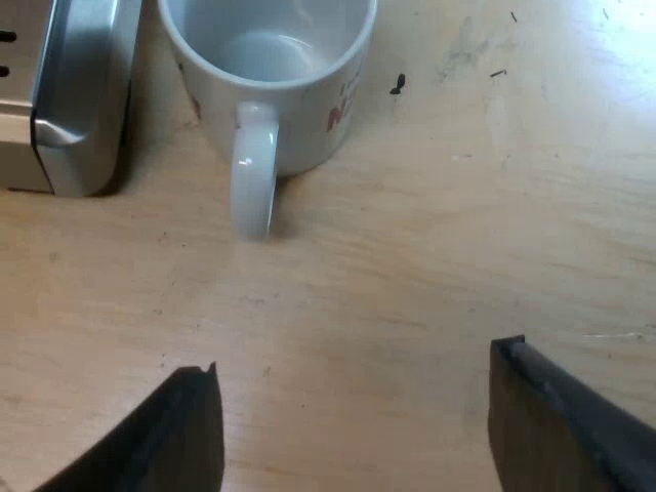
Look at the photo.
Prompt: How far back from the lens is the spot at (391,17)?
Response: 0.346m

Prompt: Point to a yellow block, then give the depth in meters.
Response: I don't see a yellow block.

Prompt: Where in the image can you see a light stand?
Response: The camera can't see the light stand from here.

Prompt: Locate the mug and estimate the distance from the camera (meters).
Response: (272,62), 0.332m

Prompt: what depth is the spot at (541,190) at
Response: 0.332m

